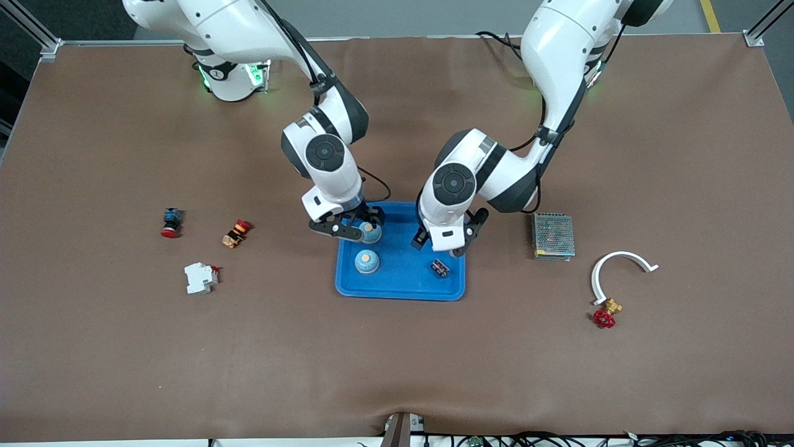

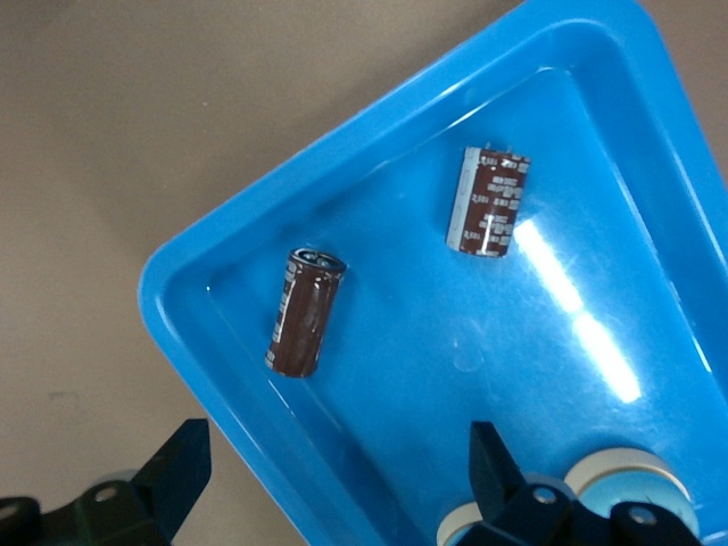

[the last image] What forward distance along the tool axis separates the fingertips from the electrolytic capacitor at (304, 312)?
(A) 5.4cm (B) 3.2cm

A

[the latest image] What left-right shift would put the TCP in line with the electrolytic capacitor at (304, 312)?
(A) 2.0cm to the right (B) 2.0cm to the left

B

